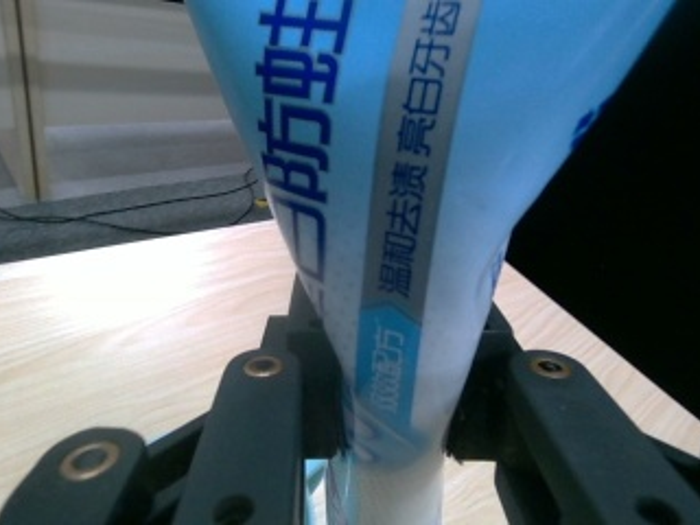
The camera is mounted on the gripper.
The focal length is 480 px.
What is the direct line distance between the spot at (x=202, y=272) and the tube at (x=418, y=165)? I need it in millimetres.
400 mm.
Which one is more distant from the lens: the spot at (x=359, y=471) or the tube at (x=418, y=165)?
The spot at (x=359, y=471).
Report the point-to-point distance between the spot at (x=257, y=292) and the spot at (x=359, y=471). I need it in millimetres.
358 mm.
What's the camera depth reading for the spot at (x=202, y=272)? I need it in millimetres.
429 mm.
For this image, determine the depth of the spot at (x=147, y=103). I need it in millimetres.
1394 mm.
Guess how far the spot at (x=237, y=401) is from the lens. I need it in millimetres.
65 mm.
